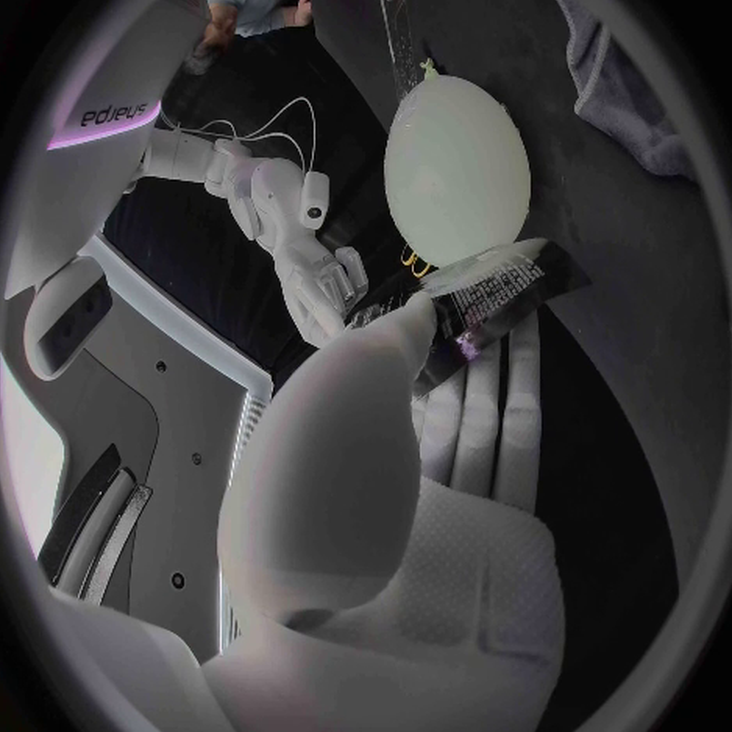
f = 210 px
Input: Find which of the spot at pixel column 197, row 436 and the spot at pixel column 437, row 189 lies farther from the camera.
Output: the spot at pixel column 197, row 436
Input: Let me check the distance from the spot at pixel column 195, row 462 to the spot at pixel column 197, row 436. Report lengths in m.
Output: 0.146m
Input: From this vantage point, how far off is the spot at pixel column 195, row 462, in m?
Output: 1.054m
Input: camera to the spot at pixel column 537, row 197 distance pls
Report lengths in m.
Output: 0.163m
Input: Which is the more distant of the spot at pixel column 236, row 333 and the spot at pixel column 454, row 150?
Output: the spot at pixel column 236, row 333
